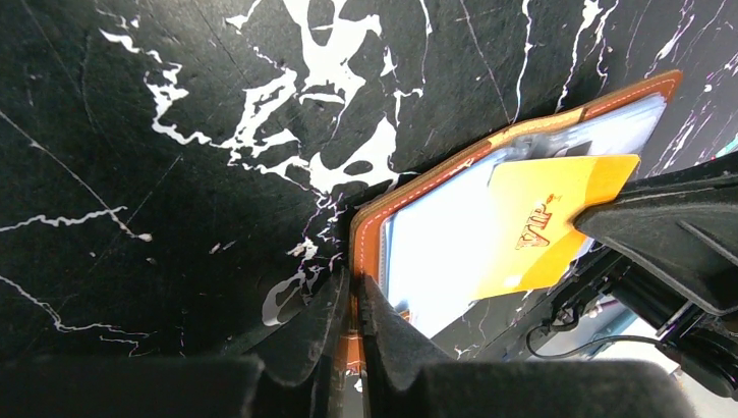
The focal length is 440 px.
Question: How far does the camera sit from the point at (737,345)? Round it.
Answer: ~33 centimeters

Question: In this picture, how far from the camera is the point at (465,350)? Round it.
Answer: ~30 centimeters

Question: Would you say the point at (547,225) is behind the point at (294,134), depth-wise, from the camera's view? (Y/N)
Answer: Y

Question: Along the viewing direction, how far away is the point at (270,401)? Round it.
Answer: ~4 centimeters

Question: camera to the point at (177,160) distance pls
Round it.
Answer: ~9 centimeters

